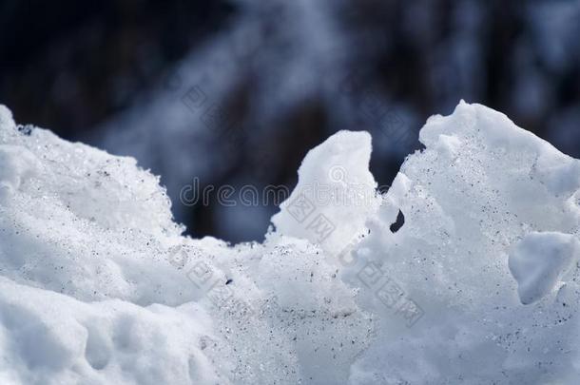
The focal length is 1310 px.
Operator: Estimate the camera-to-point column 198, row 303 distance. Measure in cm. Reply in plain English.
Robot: Around 96.8cm.
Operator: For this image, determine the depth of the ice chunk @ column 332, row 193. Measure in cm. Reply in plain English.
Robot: Roughly 108.7cm from the viewpoint.
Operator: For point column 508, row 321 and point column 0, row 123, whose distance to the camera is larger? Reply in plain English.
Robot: Point column 0, row 123, by depth.
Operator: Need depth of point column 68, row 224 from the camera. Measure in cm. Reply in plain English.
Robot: Depth: 100.8cm.
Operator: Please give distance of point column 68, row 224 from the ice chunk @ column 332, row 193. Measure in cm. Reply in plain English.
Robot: Looks like 22.1cm.
